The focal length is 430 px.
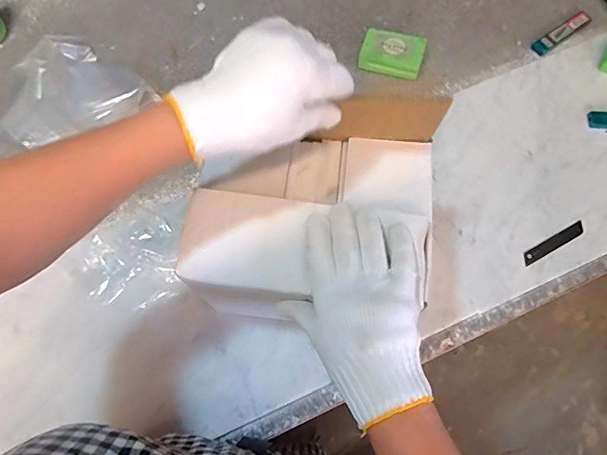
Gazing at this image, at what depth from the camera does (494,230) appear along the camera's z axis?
22.31 inches

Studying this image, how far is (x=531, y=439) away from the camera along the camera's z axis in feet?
3.910

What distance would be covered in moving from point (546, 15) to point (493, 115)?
0.782ft

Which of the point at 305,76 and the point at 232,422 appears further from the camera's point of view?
the point at 232,422

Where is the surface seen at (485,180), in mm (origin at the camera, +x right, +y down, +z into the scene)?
(255, -65, 595)

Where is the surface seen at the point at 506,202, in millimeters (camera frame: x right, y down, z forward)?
(279, -34, 583)

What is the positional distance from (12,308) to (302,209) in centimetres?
42.2

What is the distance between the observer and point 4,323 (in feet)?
1.773

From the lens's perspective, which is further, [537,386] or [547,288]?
[537,386]

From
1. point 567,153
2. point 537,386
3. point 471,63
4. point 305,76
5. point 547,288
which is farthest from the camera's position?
point 537,386

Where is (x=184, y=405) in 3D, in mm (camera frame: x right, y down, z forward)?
(-141, 212, 502)

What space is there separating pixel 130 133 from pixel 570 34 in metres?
0.735

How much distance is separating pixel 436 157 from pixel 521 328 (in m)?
0.917

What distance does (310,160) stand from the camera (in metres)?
0.425

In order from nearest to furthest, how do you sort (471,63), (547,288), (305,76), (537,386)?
(305,76) < (547,288) < (471,63) < (537,386)

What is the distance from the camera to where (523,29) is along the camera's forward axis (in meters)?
0.711

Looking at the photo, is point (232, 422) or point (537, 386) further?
point (537, 386)

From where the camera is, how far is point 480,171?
1.967 feet

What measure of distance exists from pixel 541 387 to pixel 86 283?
1.253 m

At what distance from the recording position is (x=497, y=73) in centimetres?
67.7

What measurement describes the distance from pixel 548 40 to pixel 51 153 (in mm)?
734

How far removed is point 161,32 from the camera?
737mm

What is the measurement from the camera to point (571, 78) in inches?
26.23
